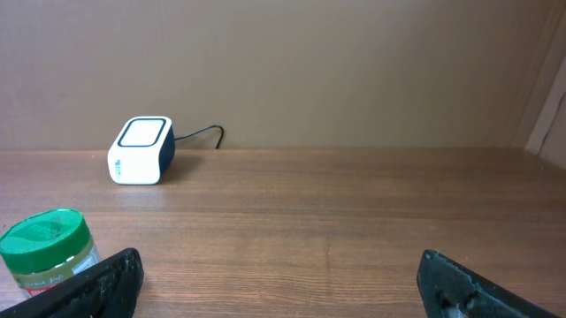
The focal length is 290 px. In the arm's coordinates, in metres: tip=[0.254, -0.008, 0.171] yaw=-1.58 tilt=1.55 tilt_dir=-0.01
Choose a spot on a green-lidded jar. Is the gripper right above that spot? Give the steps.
Green-lidded jar: pixel (48, 247)
Where the gripper would land: below the picture
Offset right in the picture ≈ -0.205 m
Offset up in the picture ≈ 0.119 m
Picture right, in the arm's axes = (cos(yaw), sin(yaw)) = (cos(-1.58), sin(-1.58)) = (-0.009, -1.000)
Picture up, in the arm's axes = (-sin(yaw), cos(yaw)) = (1.000, -0.009)
Move = offset right * picture right + offset up * picture up = -0.205 * (-0.009, -1.000) + 0.119 * (1.000, -0.009) = (0.121, 0.204) m
Target = tip + move = (0.254, -0.008) + (0.121, 0.204) = (0.375, 0.196) m
Length of the move = sqrt(0.121^2 + 0.204^2) = 0.237 m
Lined up (within 0.02 m)? 0.237 >= 0.02, so no
